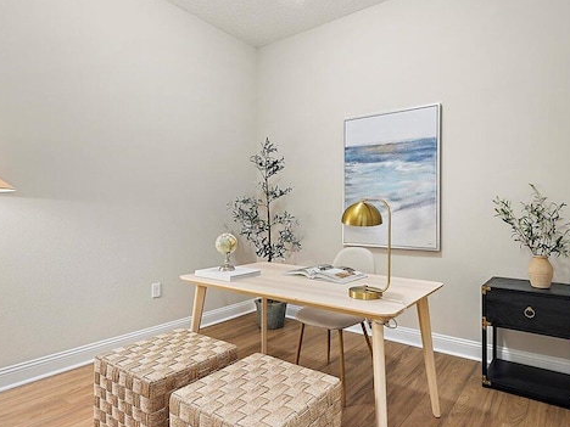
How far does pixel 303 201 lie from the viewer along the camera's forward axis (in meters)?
3.62

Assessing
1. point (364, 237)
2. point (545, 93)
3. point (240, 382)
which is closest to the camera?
point (240, 382)

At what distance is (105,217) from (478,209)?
9.14 ft

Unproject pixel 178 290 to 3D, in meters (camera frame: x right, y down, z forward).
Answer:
(-0.94, 0.69, 3.32)

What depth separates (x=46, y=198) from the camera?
2.56m

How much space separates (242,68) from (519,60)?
262cm

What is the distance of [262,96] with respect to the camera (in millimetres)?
4006

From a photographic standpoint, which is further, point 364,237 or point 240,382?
point 364,237

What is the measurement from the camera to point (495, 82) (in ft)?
8.00

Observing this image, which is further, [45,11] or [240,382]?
[45,11]

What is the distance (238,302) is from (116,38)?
8.50 feet

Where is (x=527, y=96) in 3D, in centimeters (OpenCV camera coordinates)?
(165, -79, 230)

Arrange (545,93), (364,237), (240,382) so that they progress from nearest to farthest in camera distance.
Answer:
(240,382) < (545,93) < (364,237)

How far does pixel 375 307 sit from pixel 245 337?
1920 millimetres

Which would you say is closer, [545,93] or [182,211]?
[545,93]

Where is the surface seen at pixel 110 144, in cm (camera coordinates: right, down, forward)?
(-133, -53, 288)

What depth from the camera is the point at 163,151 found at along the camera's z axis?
321 centimetres

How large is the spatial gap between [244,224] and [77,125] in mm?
1656

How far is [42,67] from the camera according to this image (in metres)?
2.54

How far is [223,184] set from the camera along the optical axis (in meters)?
3.70

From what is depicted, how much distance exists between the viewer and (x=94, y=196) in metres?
2.79

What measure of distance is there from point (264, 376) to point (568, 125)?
2.35m

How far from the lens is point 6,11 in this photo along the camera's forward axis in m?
2.39
